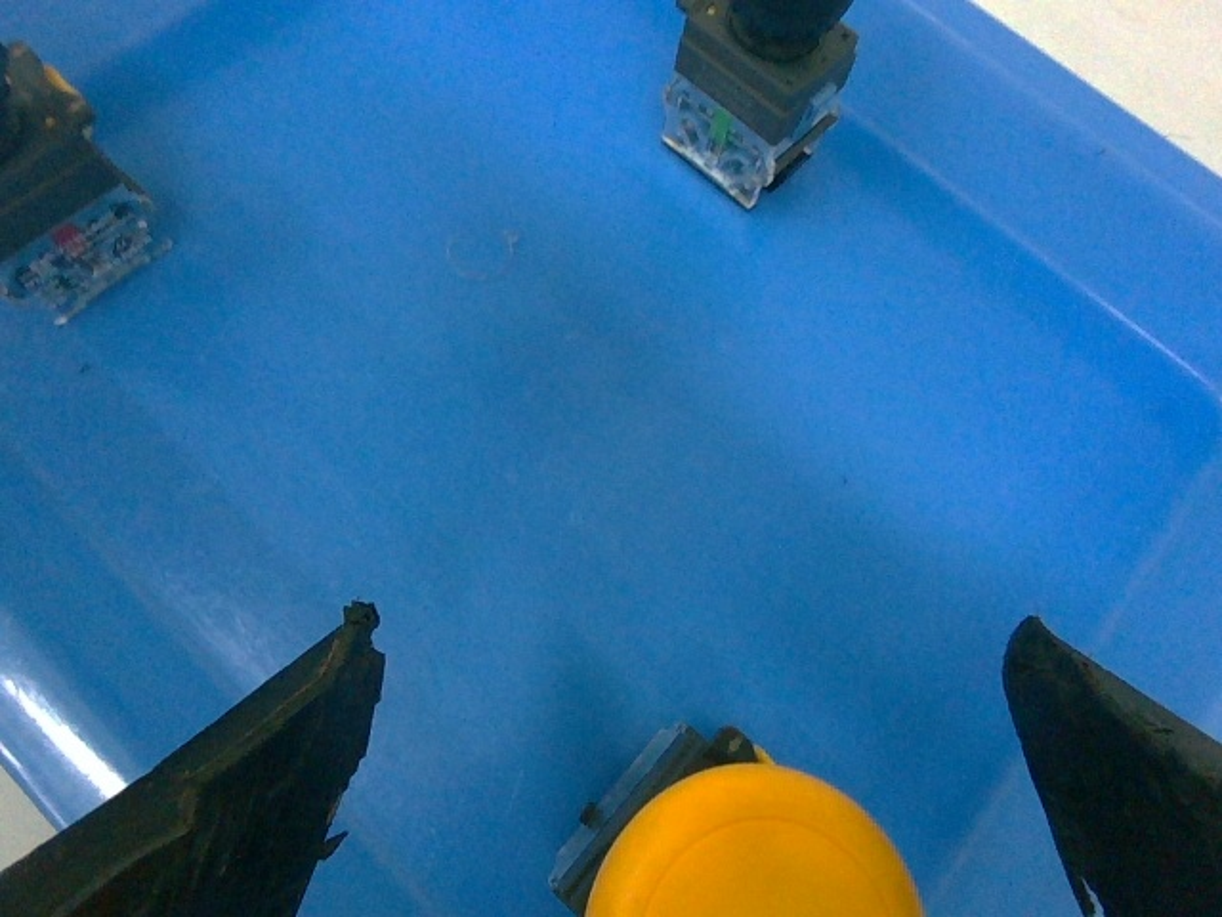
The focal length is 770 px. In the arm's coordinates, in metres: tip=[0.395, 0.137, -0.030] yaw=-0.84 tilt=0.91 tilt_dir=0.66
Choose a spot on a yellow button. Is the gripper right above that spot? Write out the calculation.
Yellow button: pixel (736, 858)
Spot straight below the gripper: (642, 700)
Gap right in the picture ~ 0.003 m
Gap up in the picture ~ -0.023 m
Picture right, in the arm's axes = (cos(yaw), sin(yaw)) = (cos(-0.84), sin(-0.84)) = (0.667, -0.745)
Picture up, in the arm's axes = (-sin(yaw), cos(yaw)) = (0.745, 0.667)
Move = gap right * picture right + gap up * picture up = 0.003 * (0.667, -0.745) + (-0.023) * (0.745, 0.667) = (-0.015, -0.018) m
New position = tip + move = (0.395, 0.137) + (-0.015, -0.018) = (0.380, 0.119) m
Distance to move = sqrt((-0.015)**2 + (-0.018)**2) = 0.023 m
Lined up (within 0.02 m)? 0.023 >= 0.02, so no
